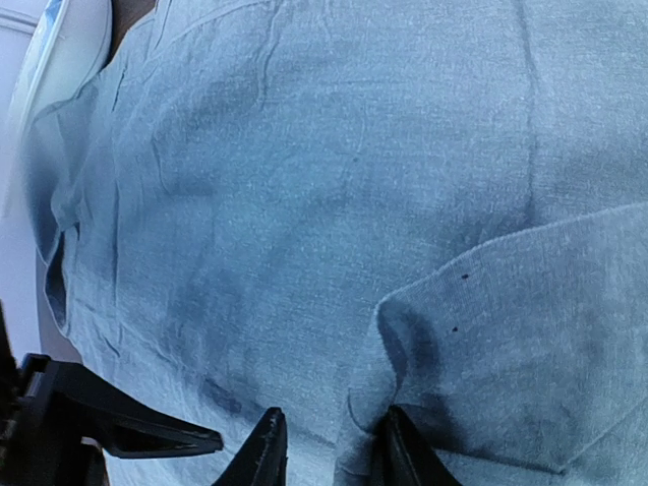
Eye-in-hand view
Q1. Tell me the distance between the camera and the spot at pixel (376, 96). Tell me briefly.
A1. Looks like 4.8 in.

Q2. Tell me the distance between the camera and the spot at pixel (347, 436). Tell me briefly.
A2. Looks like 4.0 in.

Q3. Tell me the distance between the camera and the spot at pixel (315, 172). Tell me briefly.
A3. Looks like 5.4 in.

